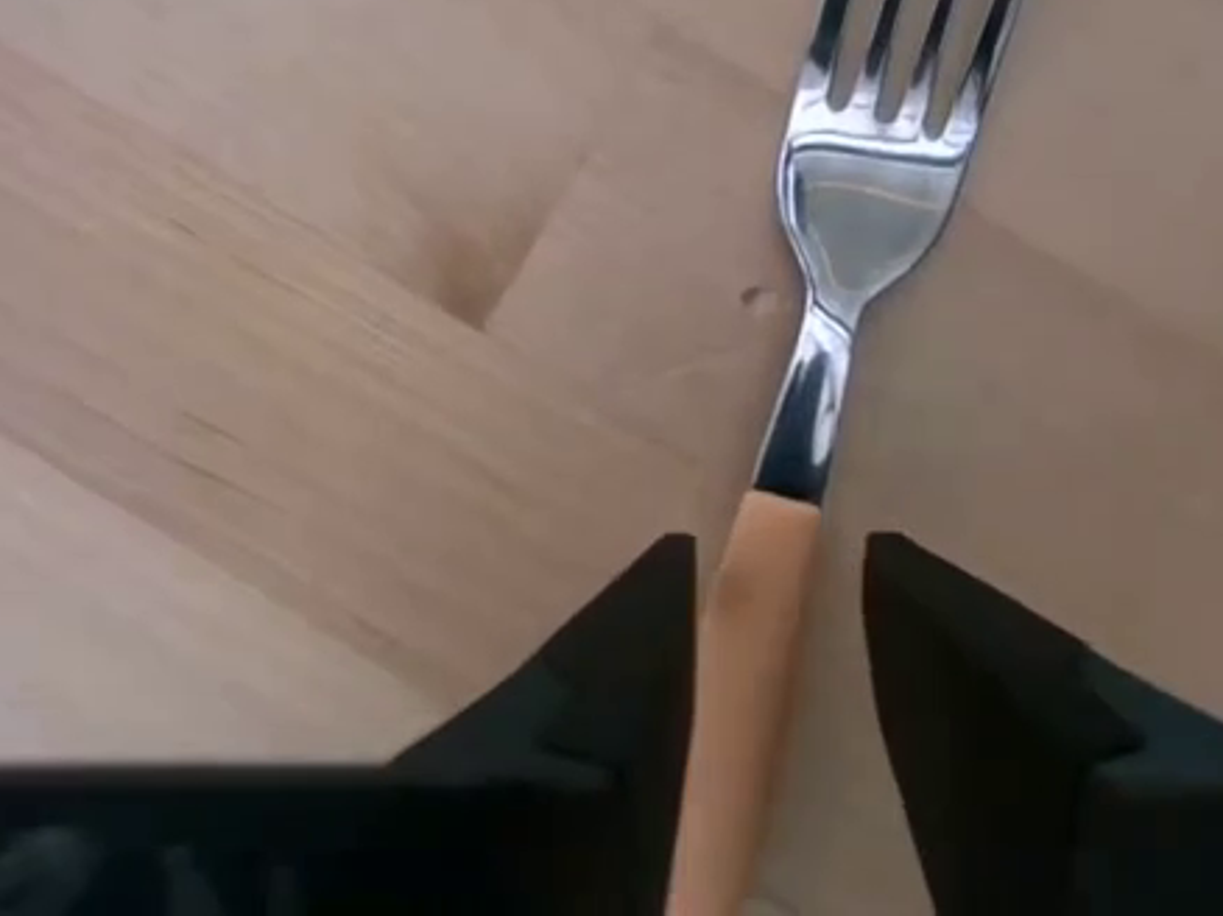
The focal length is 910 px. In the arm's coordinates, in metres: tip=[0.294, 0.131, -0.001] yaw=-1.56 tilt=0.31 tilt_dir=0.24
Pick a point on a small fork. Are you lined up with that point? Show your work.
Small fork: at (827, 277)
Where the gripper would land: (793, 551)
Offset right in the picture ≈ 0.004 m
Offset up in the picture ≈ 0.036 m
Picture right, in the arm's axes = (cos(yaw), sin(yaw)) = (cos(-1.56), sin(-1.56)) = (0.011, -1.000)
Picture up, in the arm's axes = (-sin(yaw), cos(yaw)) = (1.000, 0.011)
Move = offset right * picture right + offset up * picture up = 0.004 * (0.011, -1.000) + 0.036 * (1.000, 0.011) = (0.036, -0.004) m
New position = tip + move = (0.294, 0.131) + (0.036, -0.004) = (0.330, 0.127) m
Length of the move = sqrt(0.036^2 + (-0.004)^2) = 0.036 m
Lined up (within 0.02 m)? 0.036 >= 0.02, so no
